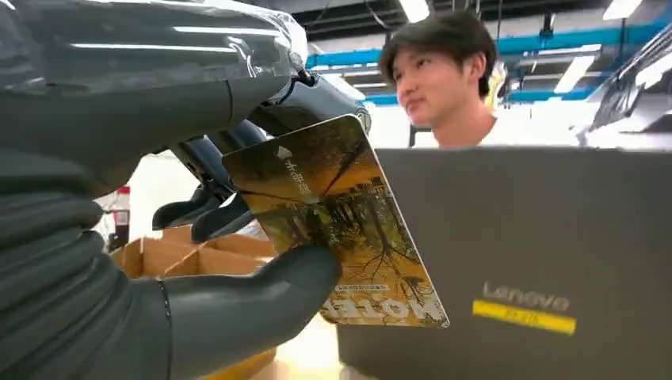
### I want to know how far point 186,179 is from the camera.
26.3 inches.

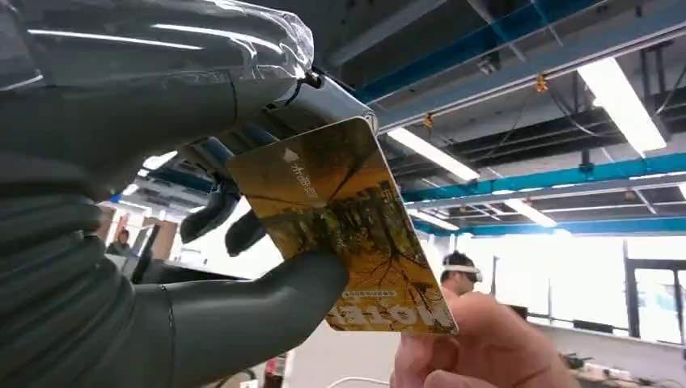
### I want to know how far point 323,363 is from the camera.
16.1 inches.

